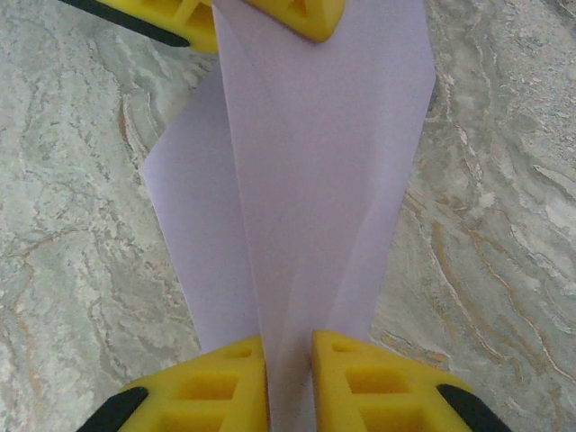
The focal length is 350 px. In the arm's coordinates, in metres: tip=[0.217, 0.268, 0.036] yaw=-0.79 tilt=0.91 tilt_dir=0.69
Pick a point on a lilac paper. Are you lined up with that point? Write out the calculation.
Lilac paper: at (189, 166)
Going straight down, the gripper lands at: (293, 349)
Error right in the image ≈ -0.036 m
Error up in the image ≈ 0.066 m
Image right, in the arm's axes = (cos(yaw), sin(yaw)) = (cos(-0.79), sin(-0.79)) = (0.704, -0.710)
Image up, in the arm's axes = (-sin(yaw), cos(yaw)) = (0.710, 0.704)
Move = error right * image right + error up * image up = -0.036 * (0.704, -0.710) + 0.066 * (0.710, 0.704) = (0.022, 0.072) m
Goal = tip + move = (0.217, 0.268) + (0.022, 0.072) = (0.239, 0.340) m
Distance to move = sqrt(0.022^2 + 0.072^2) = 0.075 m
Lined up (within 0.02 m)? 0.075 >= 0.02, so no
